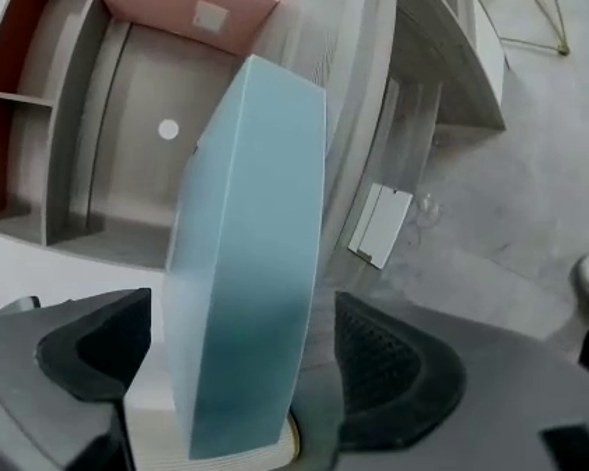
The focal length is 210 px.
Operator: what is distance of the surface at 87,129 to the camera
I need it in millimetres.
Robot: about 289 mm
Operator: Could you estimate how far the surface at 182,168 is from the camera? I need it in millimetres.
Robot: about 463 mm
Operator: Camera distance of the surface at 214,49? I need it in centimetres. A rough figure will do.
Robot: about 37 cm
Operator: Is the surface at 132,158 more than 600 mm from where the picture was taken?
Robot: no
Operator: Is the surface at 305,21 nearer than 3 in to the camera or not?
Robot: no
